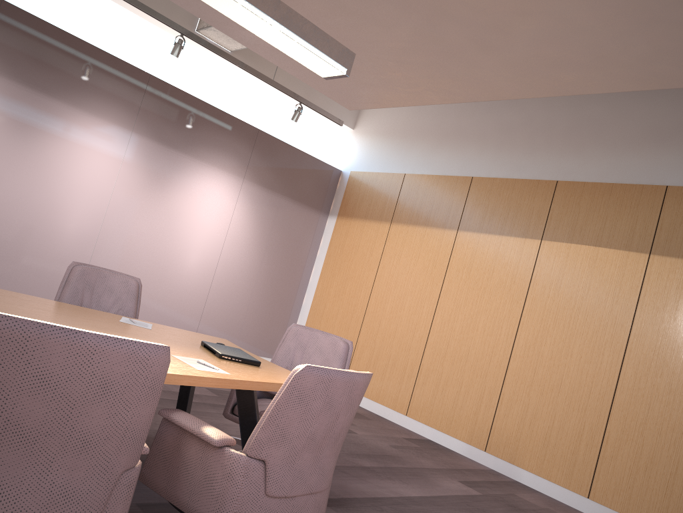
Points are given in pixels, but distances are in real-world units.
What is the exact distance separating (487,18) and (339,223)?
5069 mm

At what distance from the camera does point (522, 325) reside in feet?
20.0

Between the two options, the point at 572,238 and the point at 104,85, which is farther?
the point at 104,85

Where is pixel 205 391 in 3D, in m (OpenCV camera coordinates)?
(-1.30, 1.28, 5.62)

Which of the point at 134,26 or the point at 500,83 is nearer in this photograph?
the point at 500,83

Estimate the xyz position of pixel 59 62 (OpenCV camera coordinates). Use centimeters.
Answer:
(-289, -199, 607)

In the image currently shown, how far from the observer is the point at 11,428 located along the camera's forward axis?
1347 mm

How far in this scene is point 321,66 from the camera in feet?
10.8

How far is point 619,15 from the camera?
10.6ft

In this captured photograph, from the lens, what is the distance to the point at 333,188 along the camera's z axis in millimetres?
8731

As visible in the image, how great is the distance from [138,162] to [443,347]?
13.3 feet

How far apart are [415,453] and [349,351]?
87.0 inches

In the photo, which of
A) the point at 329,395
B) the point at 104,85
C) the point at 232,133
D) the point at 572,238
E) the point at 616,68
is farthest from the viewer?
the point at 232,133

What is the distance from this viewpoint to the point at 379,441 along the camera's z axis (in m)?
5.70

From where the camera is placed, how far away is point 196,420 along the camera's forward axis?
213 cm

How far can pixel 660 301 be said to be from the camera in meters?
5.22

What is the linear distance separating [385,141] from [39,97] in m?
4.34

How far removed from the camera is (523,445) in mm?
5762

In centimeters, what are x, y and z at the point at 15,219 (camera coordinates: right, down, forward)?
(-331, -38, 600)

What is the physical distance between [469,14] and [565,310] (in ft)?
10.8

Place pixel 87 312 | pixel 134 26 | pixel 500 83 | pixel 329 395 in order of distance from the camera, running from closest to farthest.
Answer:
pixel 329 395, pixel 87 312, pixel 500 83, pixel 134 26

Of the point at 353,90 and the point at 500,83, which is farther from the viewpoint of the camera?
the point at 353,90

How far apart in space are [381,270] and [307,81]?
289 centimetres
